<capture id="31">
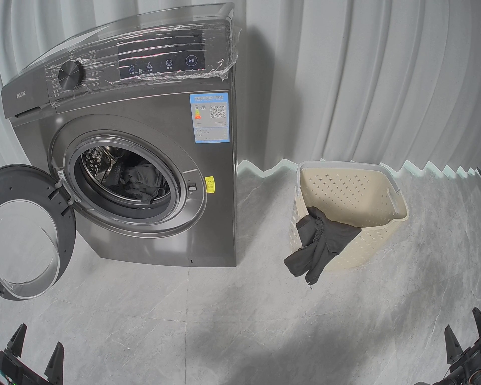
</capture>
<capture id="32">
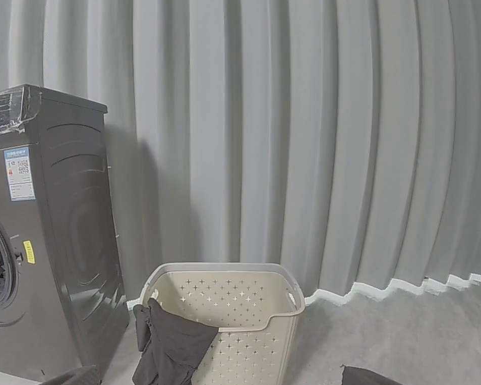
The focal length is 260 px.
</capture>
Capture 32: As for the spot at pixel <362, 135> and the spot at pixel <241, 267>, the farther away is the spot at pixel <362, 135>.
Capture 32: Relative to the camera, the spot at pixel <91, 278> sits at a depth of twenty-six inches.
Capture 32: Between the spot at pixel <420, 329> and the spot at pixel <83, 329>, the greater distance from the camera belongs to the spot at pixel <420, 329>.
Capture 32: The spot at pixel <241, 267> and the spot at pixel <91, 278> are eighteen inches apart.
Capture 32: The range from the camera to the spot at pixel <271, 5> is thirty-six inches.
